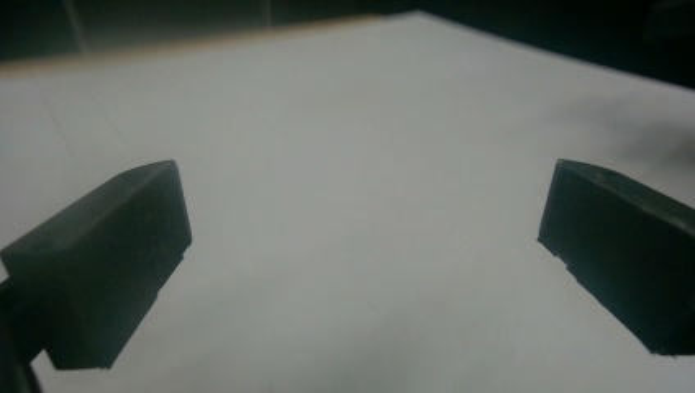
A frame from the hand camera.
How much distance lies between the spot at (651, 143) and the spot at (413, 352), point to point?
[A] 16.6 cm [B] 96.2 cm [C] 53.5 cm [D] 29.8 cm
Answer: D
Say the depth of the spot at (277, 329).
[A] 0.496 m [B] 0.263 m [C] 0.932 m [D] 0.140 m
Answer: D
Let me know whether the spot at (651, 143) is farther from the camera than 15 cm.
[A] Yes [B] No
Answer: A
